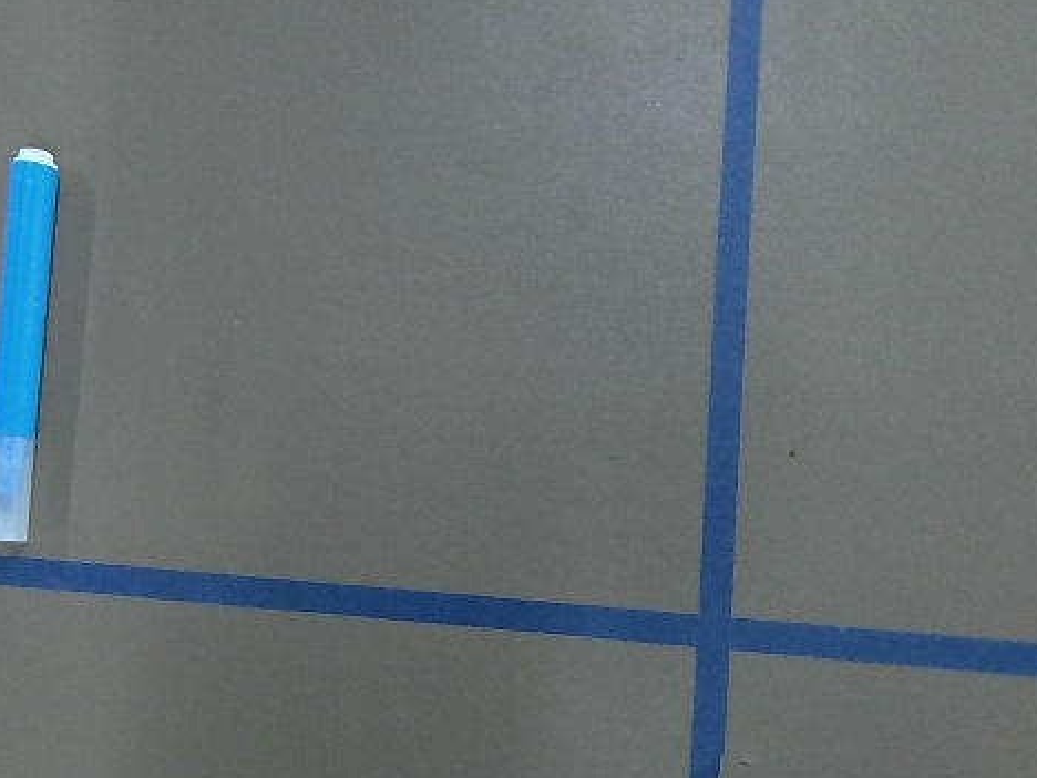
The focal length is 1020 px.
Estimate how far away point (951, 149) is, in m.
0.32
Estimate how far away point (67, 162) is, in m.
0.36
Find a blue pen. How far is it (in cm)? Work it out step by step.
Position in the image: (32, 171)
Endpoints: (3, 539), (36, 150)
Apparent span = √((36 − 3)² + (539 − 150)²) = 390 px
Physical span ≈ 13.2 cm
Distance = focal length × physical span / apparent span = 1020 × 13.2 / 390 = 34.5 cm
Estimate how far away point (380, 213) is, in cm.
34.4
